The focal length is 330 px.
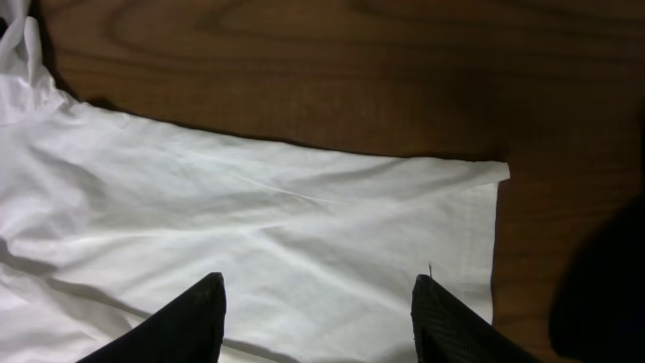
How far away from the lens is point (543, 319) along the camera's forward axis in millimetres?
223

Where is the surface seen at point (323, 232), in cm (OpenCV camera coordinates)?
(0.3, 4.1, 25.7)

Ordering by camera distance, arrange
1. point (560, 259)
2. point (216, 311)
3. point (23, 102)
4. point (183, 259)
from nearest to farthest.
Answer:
1. point (216, 311)
2. point (560, 259)
3. point (183, 259)
4. point (23, 102)

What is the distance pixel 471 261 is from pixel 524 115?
0.369ft

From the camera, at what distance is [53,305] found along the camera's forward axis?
0.986ft

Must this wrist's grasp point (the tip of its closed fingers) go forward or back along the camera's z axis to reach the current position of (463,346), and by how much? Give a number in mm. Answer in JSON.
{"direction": "back", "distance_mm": 31}

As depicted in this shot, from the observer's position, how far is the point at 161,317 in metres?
0.066

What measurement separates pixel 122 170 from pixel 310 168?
176 millimetres

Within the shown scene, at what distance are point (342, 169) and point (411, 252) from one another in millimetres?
81

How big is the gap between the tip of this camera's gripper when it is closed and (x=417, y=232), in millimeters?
166

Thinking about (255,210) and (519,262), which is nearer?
(519,262)

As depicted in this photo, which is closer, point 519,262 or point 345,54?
point 519,262

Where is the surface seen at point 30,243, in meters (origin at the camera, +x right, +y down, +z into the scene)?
(-0.277, 0.061, 0.310)

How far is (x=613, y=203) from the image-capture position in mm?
220

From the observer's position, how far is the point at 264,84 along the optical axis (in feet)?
0.906

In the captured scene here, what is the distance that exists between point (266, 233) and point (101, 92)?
0.695 ft

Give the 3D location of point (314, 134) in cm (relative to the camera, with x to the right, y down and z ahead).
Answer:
(-0.4, -3.7, 26.4)

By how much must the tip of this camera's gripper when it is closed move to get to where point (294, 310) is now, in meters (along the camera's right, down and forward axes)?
(-0.019, 0.067, 0.162)

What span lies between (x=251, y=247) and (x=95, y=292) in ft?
0.514

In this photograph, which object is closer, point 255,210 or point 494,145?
point 494,145

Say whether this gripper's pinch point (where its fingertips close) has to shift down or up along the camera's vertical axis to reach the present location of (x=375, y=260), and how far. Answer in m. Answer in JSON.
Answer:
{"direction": "down", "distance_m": 0.026}

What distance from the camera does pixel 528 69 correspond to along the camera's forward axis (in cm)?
23.7

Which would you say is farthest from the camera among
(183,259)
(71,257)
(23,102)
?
(23,102)

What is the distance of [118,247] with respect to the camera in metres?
0.292

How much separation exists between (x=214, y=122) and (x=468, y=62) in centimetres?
21.0

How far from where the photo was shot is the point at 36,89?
32.4 centimetres

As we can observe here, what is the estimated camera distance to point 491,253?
0.233 meters
